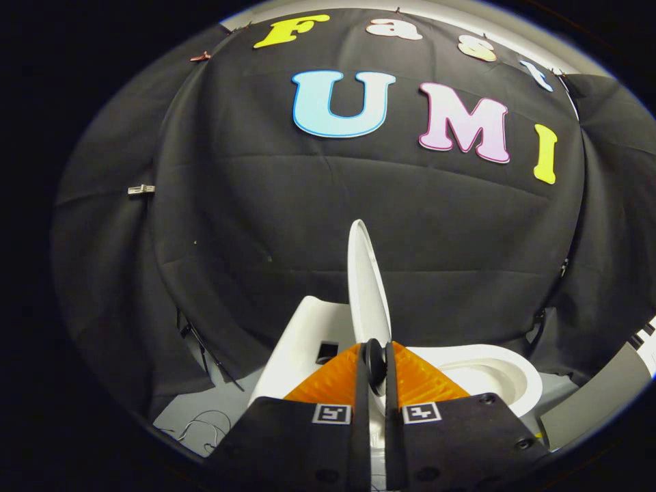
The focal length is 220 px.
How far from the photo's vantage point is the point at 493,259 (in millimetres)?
663

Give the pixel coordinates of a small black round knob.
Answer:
(375,361)

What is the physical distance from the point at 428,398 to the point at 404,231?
0.64 metres

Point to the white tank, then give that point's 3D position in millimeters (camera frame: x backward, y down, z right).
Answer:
[303,335], at (-383, 186, -52)

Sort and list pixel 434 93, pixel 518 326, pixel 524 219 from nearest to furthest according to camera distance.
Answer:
pixel 434 93, pixel 524 219, pixel 518 326

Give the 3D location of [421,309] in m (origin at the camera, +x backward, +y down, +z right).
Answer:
(-0.737, 0.271, 0.337)

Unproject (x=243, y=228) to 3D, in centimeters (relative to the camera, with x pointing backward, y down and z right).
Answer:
(-68.3, -6.4, -27.3)

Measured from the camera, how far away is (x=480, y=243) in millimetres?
650

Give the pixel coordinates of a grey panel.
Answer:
(587,403)

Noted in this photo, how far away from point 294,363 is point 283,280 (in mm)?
435

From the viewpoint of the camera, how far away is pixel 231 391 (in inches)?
34.73

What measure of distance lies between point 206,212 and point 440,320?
0.97 m

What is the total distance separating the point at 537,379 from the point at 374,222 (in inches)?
28.82

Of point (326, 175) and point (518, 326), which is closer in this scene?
point (326, 175)

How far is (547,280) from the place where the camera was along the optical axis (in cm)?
66.9

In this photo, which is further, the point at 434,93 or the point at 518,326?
the point at 518,326

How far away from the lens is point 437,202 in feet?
2.04

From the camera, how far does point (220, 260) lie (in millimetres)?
722

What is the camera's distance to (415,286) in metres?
0.71

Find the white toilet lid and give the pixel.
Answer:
(366, 280)

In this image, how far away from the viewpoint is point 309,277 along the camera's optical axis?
0.72 m
